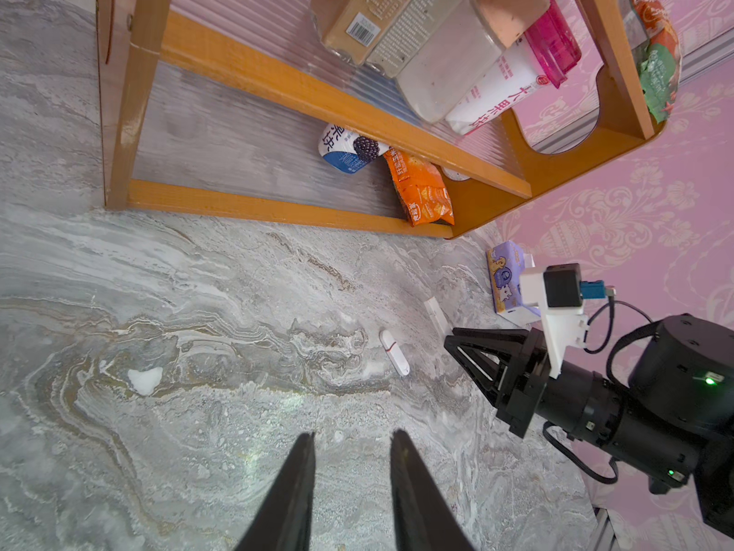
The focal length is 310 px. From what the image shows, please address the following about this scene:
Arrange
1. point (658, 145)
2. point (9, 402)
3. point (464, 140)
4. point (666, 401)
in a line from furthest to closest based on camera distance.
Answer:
point (658, 145) > point (464, 140) > point (666, 401) > point (9, 402)

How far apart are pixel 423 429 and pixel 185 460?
0.27 metres

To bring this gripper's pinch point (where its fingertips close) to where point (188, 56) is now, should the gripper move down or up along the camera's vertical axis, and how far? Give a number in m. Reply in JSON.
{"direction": "up", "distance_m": 0.145}

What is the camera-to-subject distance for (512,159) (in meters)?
0.46

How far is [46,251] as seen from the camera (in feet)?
0.65

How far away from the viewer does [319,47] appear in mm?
215

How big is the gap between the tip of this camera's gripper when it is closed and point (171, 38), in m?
0.17

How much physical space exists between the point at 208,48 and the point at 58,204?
0.553 feet

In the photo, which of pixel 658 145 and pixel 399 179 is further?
pixel 658 145

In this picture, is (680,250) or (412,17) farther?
(680,250)

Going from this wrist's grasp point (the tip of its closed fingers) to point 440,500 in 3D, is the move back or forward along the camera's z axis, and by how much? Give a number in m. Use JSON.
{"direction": "back", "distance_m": 0.027}

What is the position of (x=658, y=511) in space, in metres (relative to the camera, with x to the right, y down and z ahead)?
(0.552, 0.420, 0.618)

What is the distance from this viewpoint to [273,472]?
10.04 inches

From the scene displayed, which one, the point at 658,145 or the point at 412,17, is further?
the point at 658,145

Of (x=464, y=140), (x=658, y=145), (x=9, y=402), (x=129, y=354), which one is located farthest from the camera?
(x=658, y=145)

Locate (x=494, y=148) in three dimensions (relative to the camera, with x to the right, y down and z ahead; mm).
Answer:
(169, -158, 417)

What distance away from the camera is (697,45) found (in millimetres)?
552

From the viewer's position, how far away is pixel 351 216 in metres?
0.38

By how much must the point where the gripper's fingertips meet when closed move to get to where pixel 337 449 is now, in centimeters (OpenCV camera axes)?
(-2.5, 10.9, 20.5)

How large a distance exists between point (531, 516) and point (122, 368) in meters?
0.57

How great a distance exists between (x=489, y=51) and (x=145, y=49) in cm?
23.7

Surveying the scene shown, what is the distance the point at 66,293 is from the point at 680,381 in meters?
0.43

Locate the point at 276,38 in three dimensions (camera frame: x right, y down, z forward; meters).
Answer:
(-0.057, -0.139, 0.189)

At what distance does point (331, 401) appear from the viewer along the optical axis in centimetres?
31.2

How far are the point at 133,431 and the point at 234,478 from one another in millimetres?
80

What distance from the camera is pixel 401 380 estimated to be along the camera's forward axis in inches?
15.25

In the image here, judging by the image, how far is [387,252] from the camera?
1.469 feet
